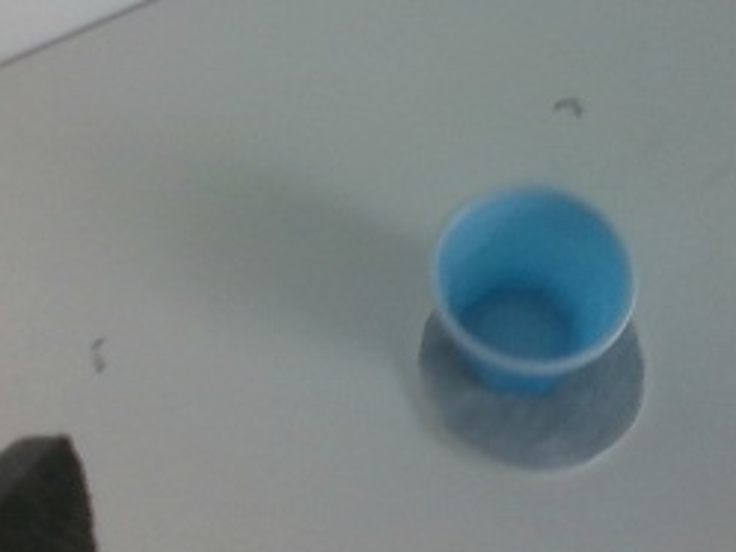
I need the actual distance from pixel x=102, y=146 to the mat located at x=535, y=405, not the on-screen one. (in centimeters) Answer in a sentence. Measured in 3D, the distance from pixel x=102, y=146 to the mat located at x=535, y=405 is 21.5 centimeters.
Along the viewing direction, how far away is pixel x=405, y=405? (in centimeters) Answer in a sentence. Pixel x=405, y=405 appears at a camera distance of 54.0 centimeters.
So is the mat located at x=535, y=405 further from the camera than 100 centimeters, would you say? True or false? False.
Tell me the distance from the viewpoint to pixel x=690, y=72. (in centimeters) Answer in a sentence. From the viewpoint of this photo, pixel x=690, y=72 is 61.6 centimeters away.
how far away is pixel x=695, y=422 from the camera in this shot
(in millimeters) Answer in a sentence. Pixel x=695, y=422 sits 539 millimeters from the camera.
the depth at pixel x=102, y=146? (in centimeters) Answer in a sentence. The camera is separated from pixel x=102, y=146 by 58.5 centimeters.
